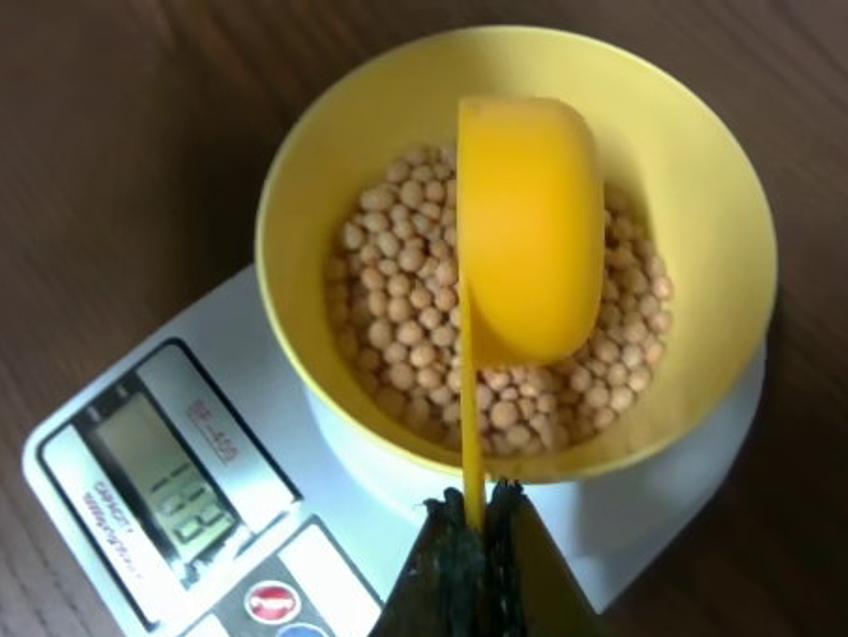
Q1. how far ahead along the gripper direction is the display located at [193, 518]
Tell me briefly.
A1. Around 6.6 centimetres to go.

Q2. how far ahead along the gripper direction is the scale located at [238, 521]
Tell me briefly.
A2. Around 6.5 centimetres to go.

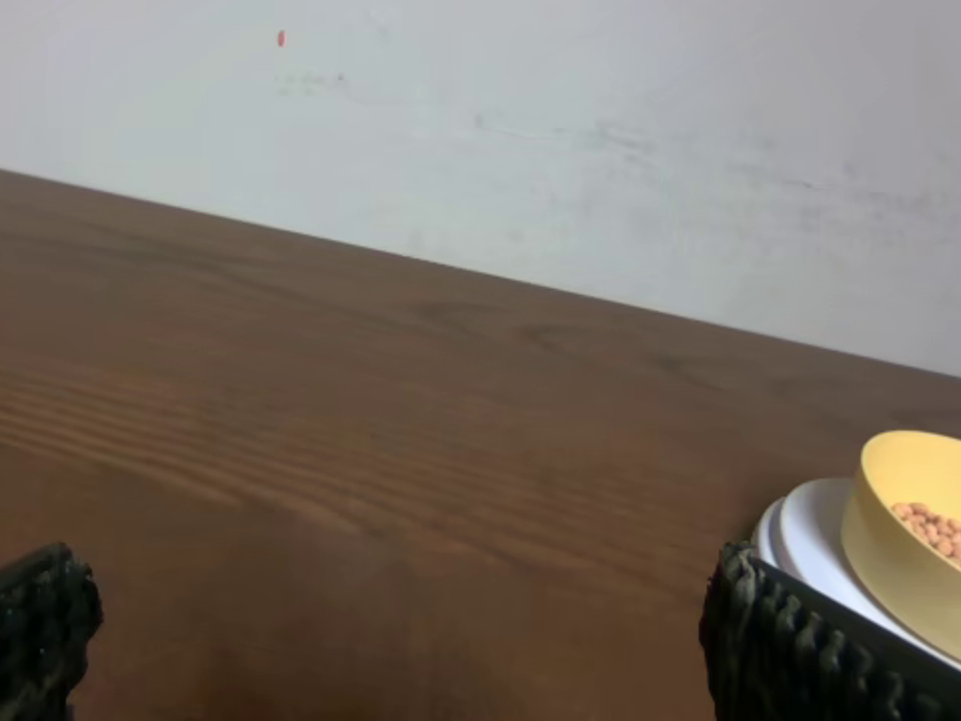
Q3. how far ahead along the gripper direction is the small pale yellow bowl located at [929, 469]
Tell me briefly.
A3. Around 19.2 centimetres to go.

